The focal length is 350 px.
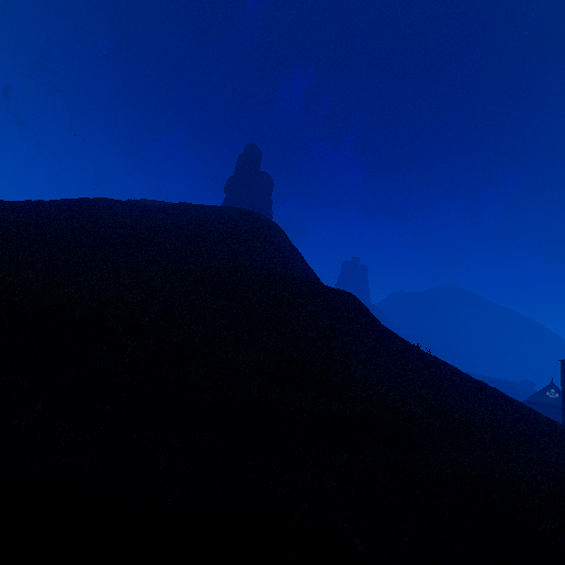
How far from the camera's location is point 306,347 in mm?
21580

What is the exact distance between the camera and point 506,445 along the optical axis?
21873mm

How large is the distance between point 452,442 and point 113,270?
23041 mm

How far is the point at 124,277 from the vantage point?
24.1m

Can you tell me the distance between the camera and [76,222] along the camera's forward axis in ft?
101

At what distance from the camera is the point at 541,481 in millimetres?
18467

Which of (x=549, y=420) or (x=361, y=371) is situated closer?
(x=361, y=371)

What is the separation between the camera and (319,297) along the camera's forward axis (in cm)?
2835

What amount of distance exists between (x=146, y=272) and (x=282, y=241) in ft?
72.7

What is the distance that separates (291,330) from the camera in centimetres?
2246

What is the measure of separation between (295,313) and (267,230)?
22524 millimetres

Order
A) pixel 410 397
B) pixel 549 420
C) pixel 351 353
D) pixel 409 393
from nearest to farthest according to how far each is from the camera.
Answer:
pixel 410 397 → pixel 409 393 → pixel 351 353 → pixel 549 420

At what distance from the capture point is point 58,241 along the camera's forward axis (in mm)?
24824

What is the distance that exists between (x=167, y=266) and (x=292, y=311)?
10.3 meters

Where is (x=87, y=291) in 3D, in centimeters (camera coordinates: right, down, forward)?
(-1081, 46, 1944)

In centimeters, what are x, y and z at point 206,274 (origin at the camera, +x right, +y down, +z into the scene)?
(-580, -63, 2689)

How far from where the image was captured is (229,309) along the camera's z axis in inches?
869

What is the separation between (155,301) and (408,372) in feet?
64.4

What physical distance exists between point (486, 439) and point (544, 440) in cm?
753

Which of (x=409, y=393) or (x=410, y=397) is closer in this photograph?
(x=410, y=397)

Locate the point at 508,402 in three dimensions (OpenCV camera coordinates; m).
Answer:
(18.72, 9.83, 30.04)

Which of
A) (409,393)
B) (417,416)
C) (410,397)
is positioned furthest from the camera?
(409,393)

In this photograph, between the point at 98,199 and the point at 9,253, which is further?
the point at 98,199
